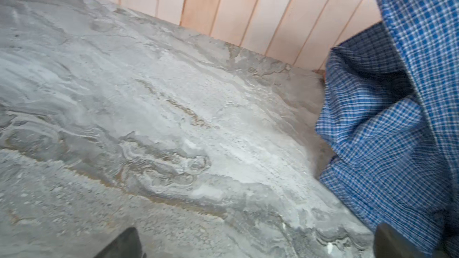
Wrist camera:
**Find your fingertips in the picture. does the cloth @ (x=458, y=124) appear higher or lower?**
higher

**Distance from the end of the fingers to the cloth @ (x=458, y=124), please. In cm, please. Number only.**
19.7

